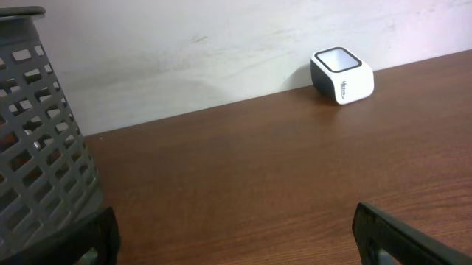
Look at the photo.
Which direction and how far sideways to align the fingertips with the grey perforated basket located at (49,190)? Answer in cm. 23cm to the left
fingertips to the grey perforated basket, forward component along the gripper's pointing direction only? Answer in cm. 16cm
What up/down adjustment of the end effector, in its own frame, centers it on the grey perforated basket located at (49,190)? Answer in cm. 12cm down
